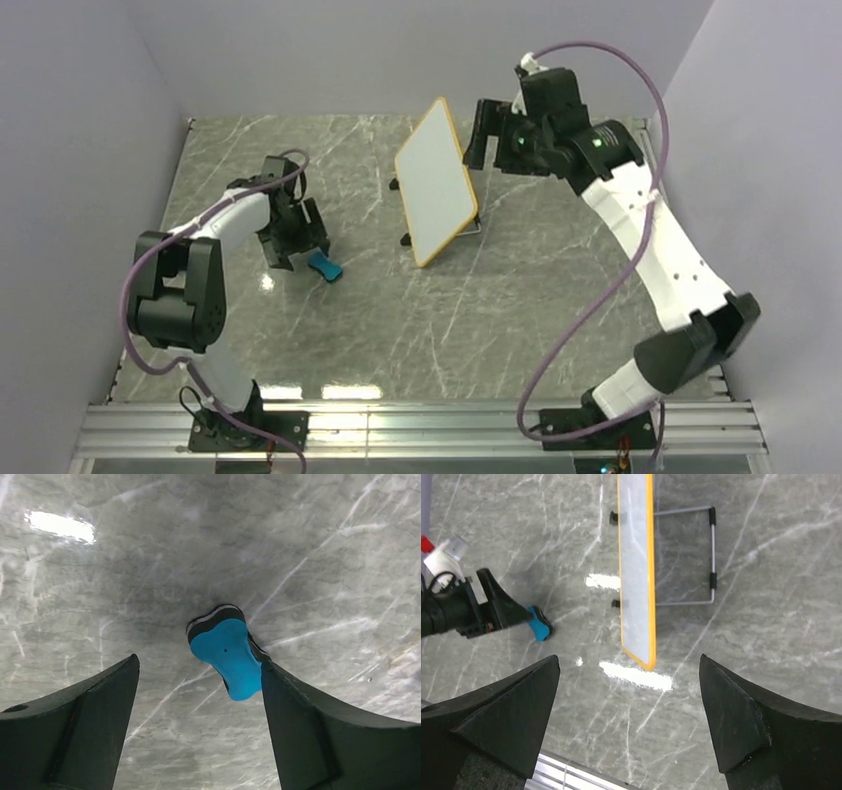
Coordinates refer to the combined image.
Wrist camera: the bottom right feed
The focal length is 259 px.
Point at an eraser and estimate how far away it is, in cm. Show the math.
Position in the image: (540, 624)
Opposite edges: (530, 606), (547, 639)
Size in the image = √((547 - 530)² + (639 - 606)²) = 37 px
True size ≈ 7.5 cm
Distance = focal length · true size / size in the image = 259 · 7.5 / 37 = 52.5 cm
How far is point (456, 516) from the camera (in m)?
0.593
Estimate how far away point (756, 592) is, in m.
0.390
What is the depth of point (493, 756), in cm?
8.3
